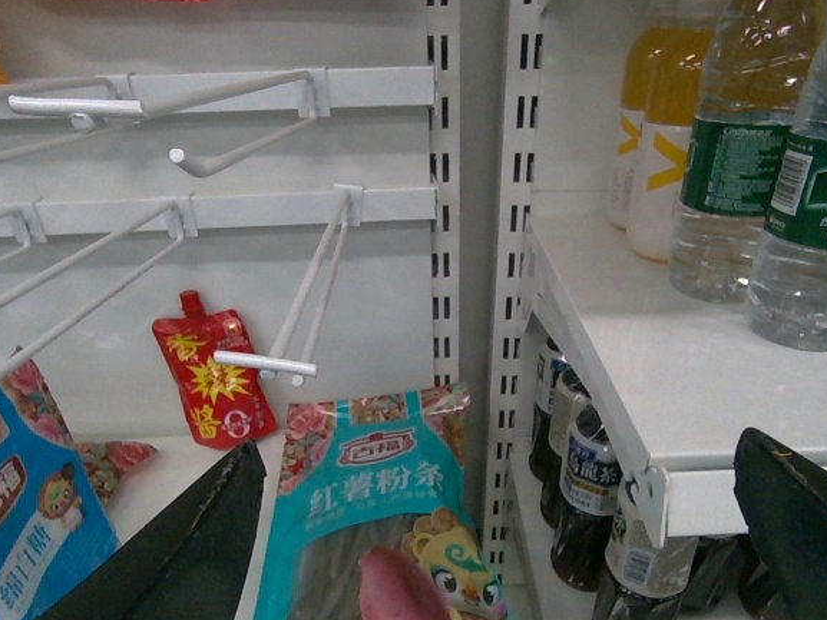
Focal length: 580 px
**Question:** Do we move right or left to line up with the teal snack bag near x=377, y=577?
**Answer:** left

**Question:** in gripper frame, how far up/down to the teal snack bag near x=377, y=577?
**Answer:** down 29.5 centimetres

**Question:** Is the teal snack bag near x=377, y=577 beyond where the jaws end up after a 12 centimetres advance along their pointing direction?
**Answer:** yes

